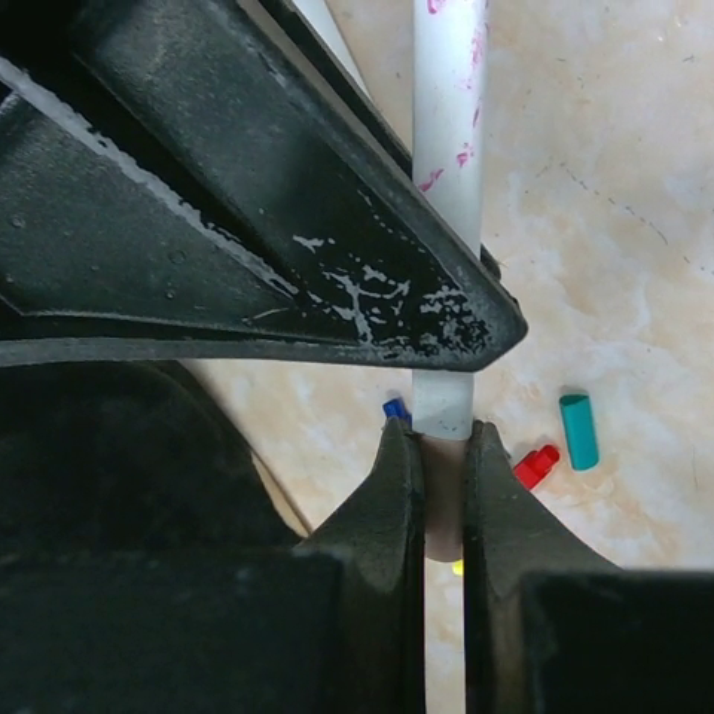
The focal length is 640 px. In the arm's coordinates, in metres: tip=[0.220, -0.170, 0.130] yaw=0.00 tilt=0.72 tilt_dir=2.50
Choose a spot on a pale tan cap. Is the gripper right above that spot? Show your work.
Pale tan cap: pixel (445, 491)
Where the gripper would land: (639, 291)
Gap right in the picture ≈ 0.010 m (measured parallel to the ground, though from here the point appears left of the landing spot)
Gap up in the picture ≈ 0.001 m
Picture right, in the arm's axes = (cos(yaw), sin(yaw)) = (cos(0.00), sin(0.00)) = (1.000, 0.000)
Picture up, in the arm's axes = (-sin(yaw), cos(yaw)) = (0.000, 1.000)
Move = gap right × picture right + gap up × picture up = 0.010 × (1.000, 0.000) + 0.001 × (0.000, 1.000) = (0.010, 0.001) m
Target = tip + move = (0.220, -0.170) + (0.010, 0.001) = (0.230, -0.169) m
Distance to move = √(0.010² + 0.001²) = 0.010 m
Lined up (within 0.02 m)? 0.010 < 0.02, so yes
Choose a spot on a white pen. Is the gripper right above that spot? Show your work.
White pen: pixel (448, 180)
Where the gripper would land: (639, 291)
Gap right in the picture ≈ 0.007 m (measured parallel to the ground, though from here the point appears left of the landing spot)
Gap up in the picture ≈ 0.062 m
Picture right, in the arm's axes = (cos(yaw), sin(yaw)) = (cos(0.00), sin(0.00)) = (1.000, 0.000)
Picture up, in the arm's axes = (-sin(yaw), cos(yaw)) = (0.000, 1.000)
Move = gap right × picture right + gap up × picture up = 0.007 × (1.000, 0.000) + 0.062 × (0.000, 1.000) = (0.007, 0.062) m
Target = tip + move = (0.220, -0.170) + (0.007, 0.062) = (0.227, -0.108) m
Distance to move = √(0.007² + 0.062²) = 0.062 m
Lined up (within 0.02 m)? 0.062 ≥ 0.02, so no
